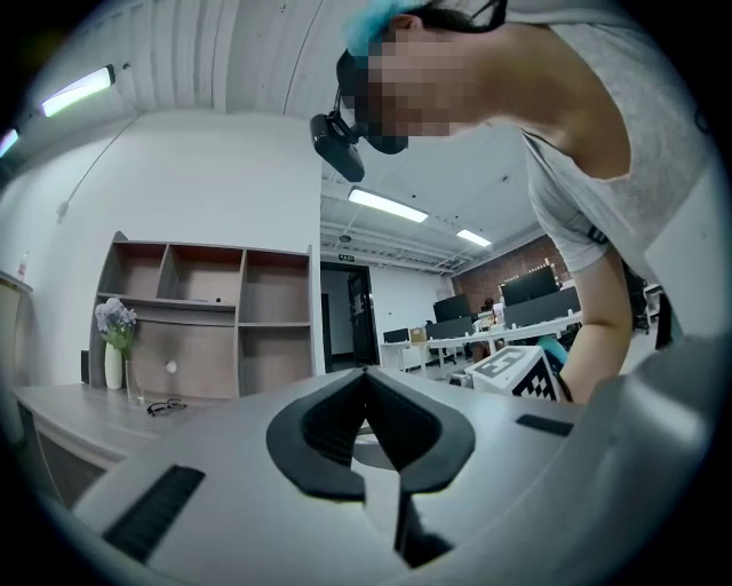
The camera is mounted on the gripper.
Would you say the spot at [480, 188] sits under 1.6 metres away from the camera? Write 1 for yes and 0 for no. 0
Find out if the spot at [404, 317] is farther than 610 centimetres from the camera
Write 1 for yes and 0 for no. 0
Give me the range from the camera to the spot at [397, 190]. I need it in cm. 216.2 centimetres
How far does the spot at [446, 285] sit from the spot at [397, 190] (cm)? 344.8 centimetres
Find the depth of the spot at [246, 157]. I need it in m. 0.768 metres
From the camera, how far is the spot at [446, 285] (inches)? 187.3 inches
